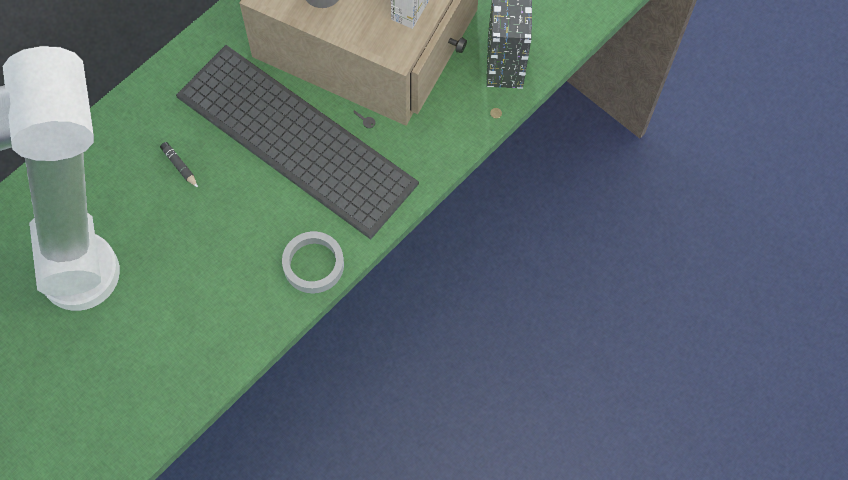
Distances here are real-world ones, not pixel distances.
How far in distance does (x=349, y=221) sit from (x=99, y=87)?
0.844 meters

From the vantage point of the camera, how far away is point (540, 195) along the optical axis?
2.898m

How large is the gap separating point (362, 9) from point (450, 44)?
18.1 cm

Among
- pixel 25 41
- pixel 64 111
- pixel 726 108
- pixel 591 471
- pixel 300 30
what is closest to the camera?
pixel 64 111

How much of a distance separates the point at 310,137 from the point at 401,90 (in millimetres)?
188

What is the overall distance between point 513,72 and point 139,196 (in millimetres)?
668

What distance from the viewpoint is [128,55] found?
251.4cm

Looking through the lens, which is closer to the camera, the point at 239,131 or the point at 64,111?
the point at 64,111

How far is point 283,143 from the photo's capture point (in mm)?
2008

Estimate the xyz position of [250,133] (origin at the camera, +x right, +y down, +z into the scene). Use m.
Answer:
(-0.296, -0.182, 2.015)

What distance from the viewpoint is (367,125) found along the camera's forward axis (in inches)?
80.26

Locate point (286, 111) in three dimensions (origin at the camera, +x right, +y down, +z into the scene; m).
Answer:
(-0.237, -0.221, 2.032)

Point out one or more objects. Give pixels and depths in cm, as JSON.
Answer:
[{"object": "marker", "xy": [178, 163], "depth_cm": 199.3}]

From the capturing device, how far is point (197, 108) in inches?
80.16

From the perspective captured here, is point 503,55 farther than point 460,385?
No

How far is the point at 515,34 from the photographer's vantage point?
192.5 centimetres

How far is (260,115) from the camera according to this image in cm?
202.9

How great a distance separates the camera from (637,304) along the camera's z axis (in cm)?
279.1
